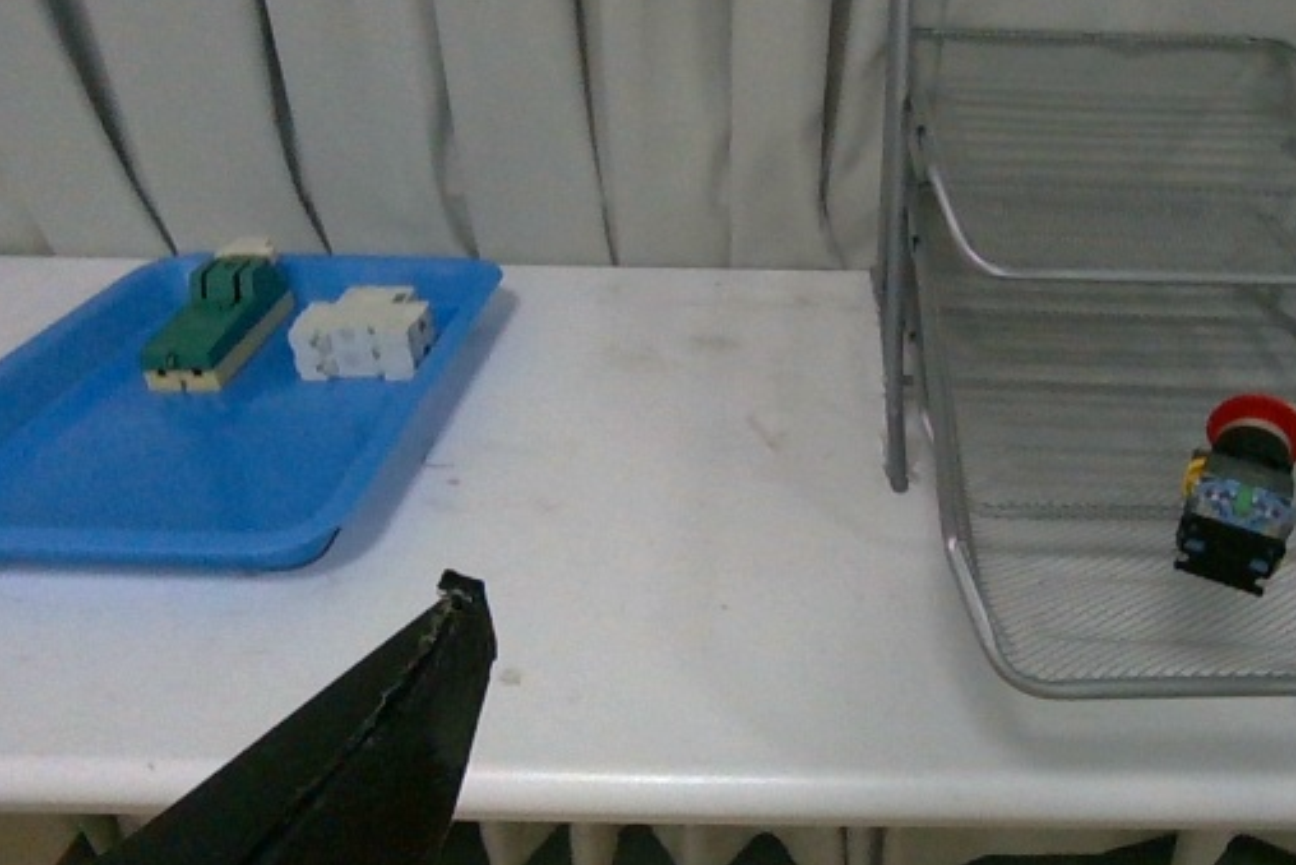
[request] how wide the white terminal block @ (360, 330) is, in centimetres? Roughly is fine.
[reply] 8cm
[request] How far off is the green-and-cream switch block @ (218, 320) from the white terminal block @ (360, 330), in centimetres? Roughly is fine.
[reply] 10cm
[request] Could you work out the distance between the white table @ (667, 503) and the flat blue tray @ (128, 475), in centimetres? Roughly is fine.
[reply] 30cm
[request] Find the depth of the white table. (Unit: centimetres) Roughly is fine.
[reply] 53cm
